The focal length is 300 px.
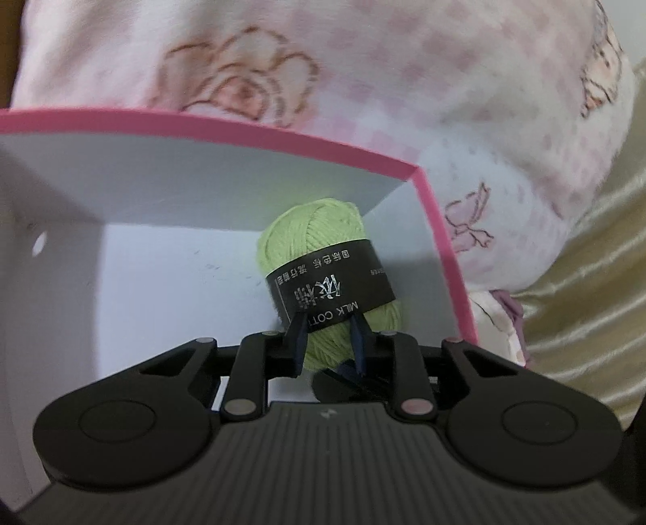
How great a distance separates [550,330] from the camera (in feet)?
1.722

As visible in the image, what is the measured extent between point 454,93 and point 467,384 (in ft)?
0.633

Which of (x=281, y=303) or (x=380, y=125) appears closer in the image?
(x=281, y=303)

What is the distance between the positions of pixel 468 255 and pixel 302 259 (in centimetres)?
18.1

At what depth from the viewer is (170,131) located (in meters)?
0.124

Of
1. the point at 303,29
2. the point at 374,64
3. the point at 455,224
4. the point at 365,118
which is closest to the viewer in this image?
the point at 303,29

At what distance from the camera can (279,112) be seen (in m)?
0.175

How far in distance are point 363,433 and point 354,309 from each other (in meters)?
0.109

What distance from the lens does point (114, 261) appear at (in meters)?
0.178

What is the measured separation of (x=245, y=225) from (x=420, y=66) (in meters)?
0.169

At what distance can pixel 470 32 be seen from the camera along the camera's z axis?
14.3cm

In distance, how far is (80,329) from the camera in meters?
0.148

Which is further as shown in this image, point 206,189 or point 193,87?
point 206,189

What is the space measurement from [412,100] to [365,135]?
1.68 inches

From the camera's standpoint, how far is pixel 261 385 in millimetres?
71

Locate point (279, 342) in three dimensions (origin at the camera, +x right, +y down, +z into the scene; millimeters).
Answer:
(-17, 34, 106)

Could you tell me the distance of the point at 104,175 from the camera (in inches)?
5.26

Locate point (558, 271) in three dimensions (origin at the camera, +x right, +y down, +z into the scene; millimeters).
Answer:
(553, 53, 563)

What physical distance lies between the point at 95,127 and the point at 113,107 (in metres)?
0.046

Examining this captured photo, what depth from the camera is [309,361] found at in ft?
0.562

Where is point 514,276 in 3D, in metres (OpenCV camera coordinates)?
(0.223, 0.033, 0.308)

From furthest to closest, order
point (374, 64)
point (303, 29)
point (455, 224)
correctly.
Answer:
point (455, 224) → point (374, 64) → point (303, 29)
